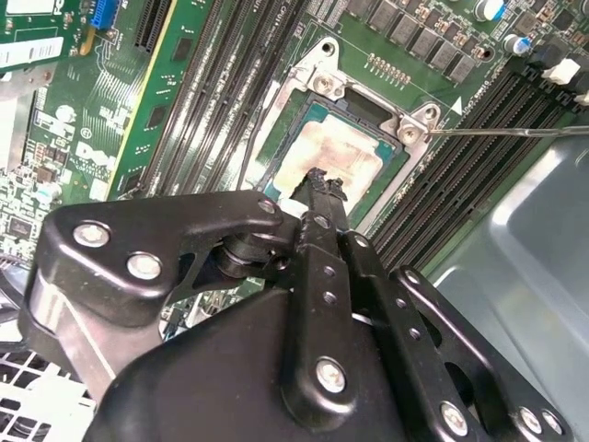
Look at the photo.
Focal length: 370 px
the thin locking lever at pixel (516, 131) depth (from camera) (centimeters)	17.0
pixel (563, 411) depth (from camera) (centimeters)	12.7
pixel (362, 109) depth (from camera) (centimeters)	16.7
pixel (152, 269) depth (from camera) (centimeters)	6.9
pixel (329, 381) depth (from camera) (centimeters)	6.0
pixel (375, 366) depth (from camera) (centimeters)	7.9
